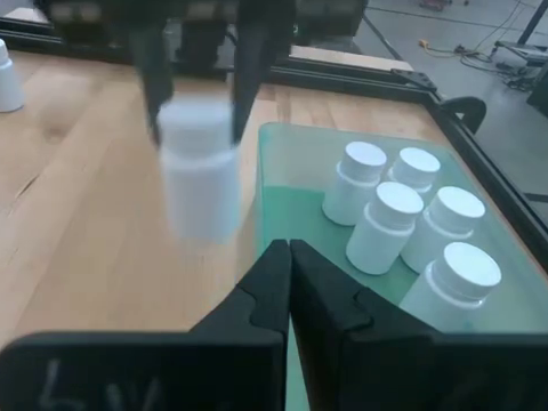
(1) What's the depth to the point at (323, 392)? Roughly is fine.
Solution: around 8 centimetres
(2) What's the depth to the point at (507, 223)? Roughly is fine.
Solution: around 40 centimetres
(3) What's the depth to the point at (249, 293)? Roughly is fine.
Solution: around 7 centimetres
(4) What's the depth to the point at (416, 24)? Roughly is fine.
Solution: around 414 centimetres
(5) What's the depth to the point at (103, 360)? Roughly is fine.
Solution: around 3 centimetres
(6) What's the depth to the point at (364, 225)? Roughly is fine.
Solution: around 29 centimetres
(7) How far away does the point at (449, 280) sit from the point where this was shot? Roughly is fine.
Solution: around 24 centimetres
